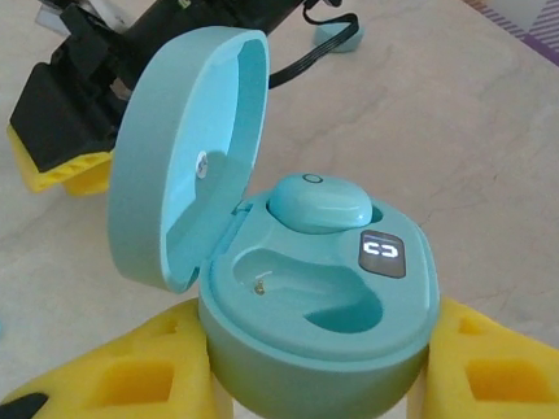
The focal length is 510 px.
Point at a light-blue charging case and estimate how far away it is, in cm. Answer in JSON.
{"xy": [318, 296], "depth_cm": 8.5}
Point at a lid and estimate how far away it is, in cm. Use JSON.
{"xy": [195, 187], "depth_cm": 10.2}
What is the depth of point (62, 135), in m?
0.257
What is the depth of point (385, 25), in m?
0.668
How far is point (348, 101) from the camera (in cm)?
51.4
